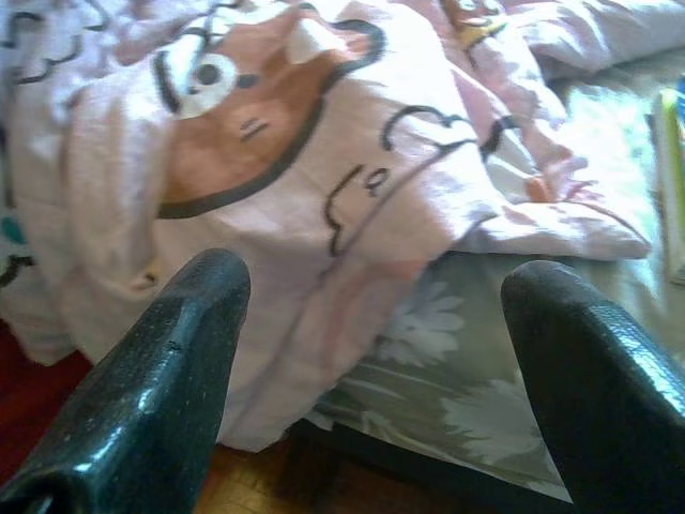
Query: Which object lies further away from the lens, pixel (26,95) or pixel (576,278)?
Result: pixel (26,95)
Query: Which object lies further away from the lens, pixel (153,362) or pixel (87,147)?
Result: pixel (87,147)
Query: 100 mm: is pixel (154,217) farther than that from the camera? (Y/N)
Result: Y.
Query: Find out if pixel (147,229) is farther than 710 mm from the camera
(Y/N)
Result: N.
Query: I need the actual distance from pixel (87,147) to pixel (470,302), not the on-screen one. Answer in mm. Leave out the unit.
Result: 298
Query: Depth of pixel (470,302) from the viewer in mm? Leave out the unit.
Result: 291
